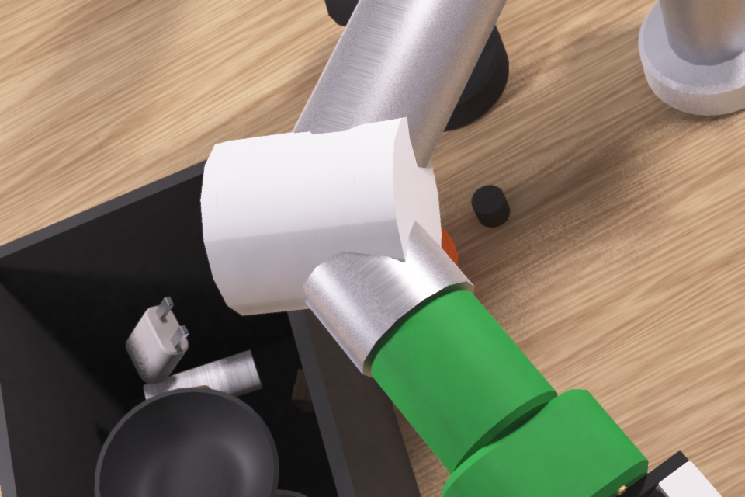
The estimated depth of the cap at (x=490, y=206) from the camera is 112.2 cm.
Given the charger at (x=157, y=343) and point (x=486, y=459), the farther one from the lens is the charger at (x=157, y=343).
Between point (x=581, y=229) and point (x=259, y=269), the object deeper in the scene is point (x=581, y=229).
The Euclidean distance from point (x=486, y=459) to point (x=438, y=473) measures 43.4 cm.
